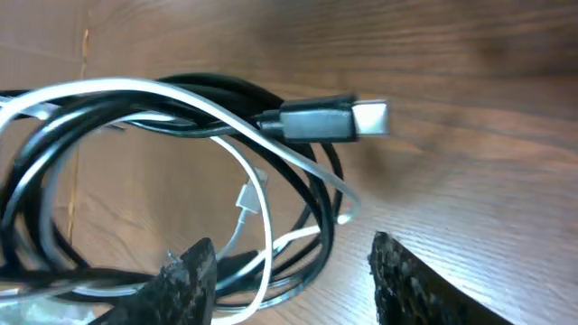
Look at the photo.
3D dist the spot at (x=38, y=63) to the spot at (x=181, y=249) - 64.4 cm
the spot at (x=181, y=249) depth value - 41.4 cm
depth at the spot at (x=189, y=43) - 41.6 cm
